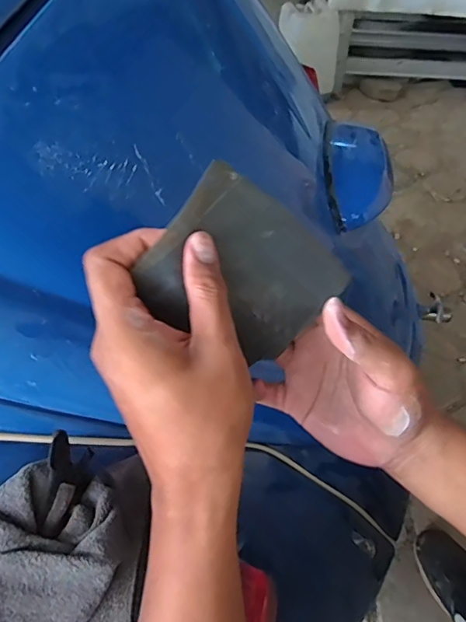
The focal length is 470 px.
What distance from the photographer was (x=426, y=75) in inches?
95.18

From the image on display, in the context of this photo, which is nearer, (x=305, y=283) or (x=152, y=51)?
(x=305, y=283)

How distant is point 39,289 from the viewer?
364 mm

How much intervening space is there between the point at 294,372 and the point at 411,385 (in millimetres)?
94

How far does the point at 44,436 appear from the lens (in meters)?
0.395

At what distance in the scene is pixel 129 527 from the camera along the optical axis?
0.354 m

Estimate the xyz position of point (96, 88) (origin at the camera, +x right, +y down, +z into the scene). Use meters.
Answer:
(-0.109, -0.178, 0.377)

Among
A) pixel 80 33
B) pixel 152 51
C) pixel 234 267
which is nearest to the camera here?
pixel 234 267

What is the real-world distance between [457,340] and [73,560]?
48.77 inches

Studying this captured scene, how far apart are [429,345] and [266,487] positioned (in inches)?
35.54

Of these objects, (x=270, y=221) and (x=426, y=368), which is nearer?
(x=270, y=221)

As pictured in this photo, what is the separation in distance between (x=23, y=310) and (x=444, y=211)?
5.604 feet

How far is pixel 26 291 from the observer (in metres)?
0.360

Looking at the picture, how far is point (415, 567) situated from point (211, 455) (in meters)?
0.865

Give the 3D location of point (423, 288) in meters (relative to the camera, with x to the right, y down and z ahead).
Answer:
(0.607, -0.073, 1.504)

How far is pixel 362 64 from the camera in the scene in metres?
2.378

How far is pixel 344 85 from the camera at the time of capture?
238.2 centimetres

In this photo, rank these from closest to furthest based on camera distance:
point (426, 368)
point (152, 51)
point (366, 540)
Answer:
point (152, 51)
point (366, 540)
point (426, 368)

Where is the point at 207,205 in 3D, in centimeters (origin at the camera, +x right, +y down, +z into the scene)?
(-1.7, -6.9, 31.0)

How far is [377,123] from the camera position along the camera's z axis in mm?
2337

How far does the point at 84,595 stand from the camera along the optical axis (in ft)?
1.075

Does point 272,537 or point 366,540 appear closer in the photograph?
point 272,537

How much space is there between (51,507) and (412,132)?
7.322 feet
